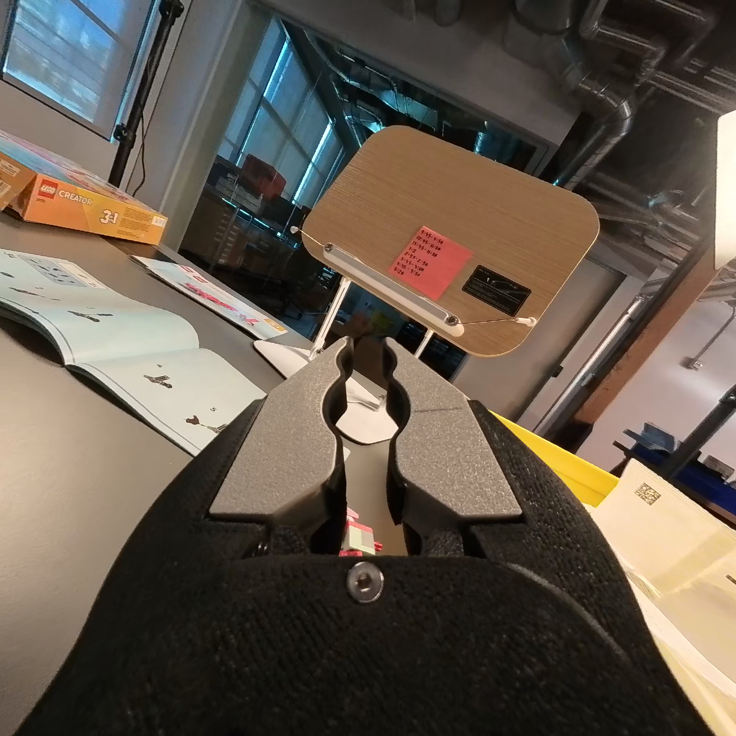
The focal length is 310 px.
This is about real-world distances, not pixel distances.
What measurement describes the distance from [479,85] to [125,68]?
288.8 cm

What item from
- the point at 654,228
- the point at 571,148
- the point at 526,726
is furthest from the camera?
the point at 654,228

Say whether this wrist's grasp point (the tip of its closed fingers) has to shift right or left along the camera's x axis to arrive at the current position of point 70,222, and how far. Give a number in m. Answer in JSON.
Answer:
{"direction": "left", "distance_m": 0.411}

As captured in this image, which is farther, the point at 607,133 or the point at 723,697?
the point at 607,133

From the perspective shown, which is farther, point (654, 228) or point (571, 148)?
point (654, 228)

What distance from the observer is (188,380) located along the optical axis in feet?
0.87

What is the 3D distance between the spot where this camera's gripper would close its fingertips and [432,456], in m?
0.09

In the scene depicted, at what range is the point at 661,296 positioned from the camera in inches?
91.82

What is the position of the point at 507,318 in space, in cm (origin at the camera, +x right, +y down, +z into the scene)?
(16.3, -5.8, 36.1)

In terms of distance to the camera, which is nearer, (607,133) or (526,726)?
(526,726)

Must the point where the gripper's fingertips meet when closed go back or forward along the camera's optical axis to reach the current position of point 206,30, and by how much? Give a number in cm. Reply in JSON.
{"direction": "forward", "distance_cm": 246.7}

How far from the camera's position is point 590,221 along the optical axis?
1.200ft

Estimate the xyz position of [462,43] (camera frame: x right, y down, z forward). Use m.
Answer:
(0.717, -2.472, 2.352)

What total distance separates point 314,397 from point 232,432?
0.03 metres

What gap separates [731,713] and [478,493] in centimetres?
19.0

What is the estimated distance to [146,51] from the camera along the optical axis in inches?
101.68

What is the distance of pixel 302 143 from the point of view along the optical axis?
480.0cm

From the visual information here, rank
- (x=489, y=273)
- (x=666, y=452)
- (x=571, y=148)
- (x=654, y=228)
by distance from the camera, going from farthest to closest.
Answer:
(x=654, y=228) > (x=571, y=148) > (x=666, y=452) > (x=489, y=273)

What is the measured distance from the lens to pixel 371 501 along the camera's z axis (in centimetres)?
26.1

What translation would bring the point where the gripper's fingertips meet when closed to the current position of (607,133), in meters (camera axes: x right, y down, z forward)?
(1.711, -1.662, 2.057)

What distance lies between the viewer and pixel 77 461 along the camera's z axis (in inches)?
6.22

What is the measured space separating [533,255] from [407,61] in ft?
10.21

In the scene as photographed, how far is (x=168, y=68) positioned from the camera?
8.960ft

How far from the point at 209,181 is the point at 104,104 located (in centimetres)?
91.4

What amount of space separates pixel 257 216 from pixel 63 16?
75.08 inches

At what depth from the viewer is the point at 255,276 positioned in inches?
167.61

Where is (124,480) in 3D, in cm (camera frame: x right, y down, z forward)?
(-12.8, 5.9, 16.2)
